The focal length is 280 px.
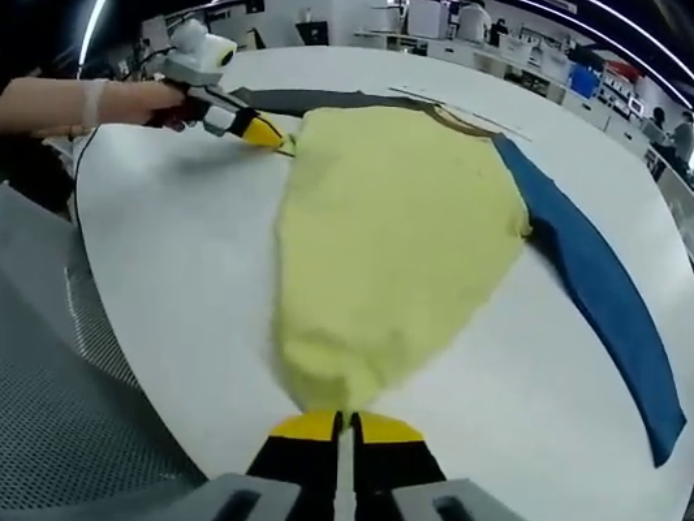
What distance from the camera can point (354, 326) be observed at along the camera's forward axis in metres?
0.154

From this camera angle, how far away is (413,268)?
0.599 feet

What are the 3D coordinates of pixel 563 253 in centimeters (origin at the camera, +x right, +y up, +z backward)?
(18.6, 1.1, -18.3)

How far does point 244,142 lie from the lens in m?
0.330

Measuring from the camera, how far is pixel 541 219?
0.199 m

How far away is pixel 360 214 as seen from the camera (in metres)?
0.211

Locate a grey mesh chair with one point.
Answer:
[27, 394]

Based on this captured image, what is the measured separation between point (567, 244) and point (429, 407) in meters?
0.199

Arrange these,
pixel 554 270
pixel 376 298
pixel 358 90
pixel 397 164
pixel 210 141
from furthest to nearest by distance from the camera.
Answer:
1. pixel 358 90
2. pixel 210 141
3. pixel 397 164
4. pixel 554 270
5. pixel 376 298

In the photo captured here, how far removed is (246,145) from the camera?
0.324 metres

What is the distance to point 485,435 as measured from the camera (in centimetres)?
11.7

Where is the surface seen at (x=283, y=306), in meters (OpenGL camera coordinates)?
(-0.039, -0.028, -0.165)

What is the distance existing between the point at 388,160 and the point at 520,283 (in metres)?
0.171

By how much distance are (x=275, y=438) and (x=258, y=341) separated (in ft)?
0.283

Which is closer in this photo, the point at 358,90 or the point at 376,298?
the point at 376,298

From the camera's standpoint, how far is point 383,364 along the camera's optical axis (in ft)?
0.476

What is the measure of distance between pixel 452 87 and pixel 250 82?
19.75 inches

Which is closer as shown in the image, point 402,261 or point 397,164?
point 402,261
